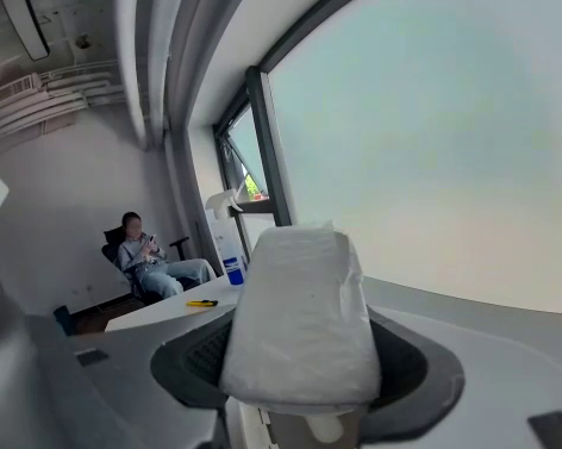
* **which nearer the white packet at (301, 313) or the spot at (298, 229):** the white packet at (301, 313)
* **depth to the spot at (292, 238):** 109 millimetres
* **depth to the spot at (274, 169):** 1013 millimetres
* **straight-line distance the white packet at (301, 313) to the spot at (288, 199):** 1000 millimetres
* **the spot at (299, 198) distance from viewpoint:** 1012 millimetres
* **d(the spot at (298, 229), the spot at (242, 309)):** 57 millimetres
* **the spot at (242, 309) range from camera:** 86 millimetres
